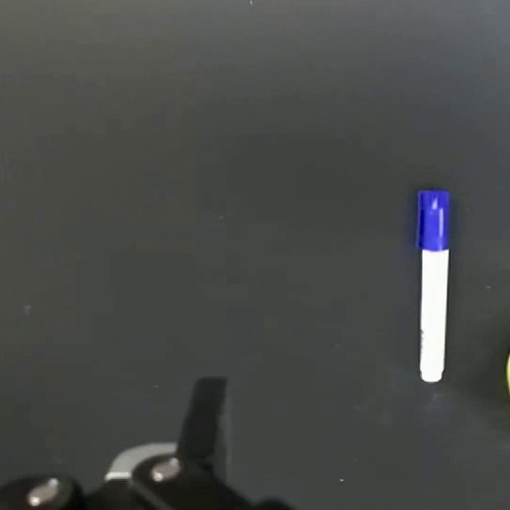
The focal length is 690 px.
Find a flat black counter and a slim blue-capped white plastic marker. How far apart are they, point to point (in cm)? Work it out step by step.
Flat black counter: pixel (108, 219), depth ~ 47.1 cm
Slim blue-capped white plastic marker: pixel (433, 290), depth ~ 44.5 cm
Offset across the image ~ 22.3 cm
Depth offset = 47.1 - 44.5 = 2.6 cm
Distance = sqrt(offset across the image**2 + depth offset**2) = sqrt(22.3**2 + 2.6**2) = 22.5 cm
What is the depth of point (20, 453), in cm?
57.2
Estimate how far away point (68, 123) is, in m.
0.45
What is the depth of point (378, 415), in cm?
50.5
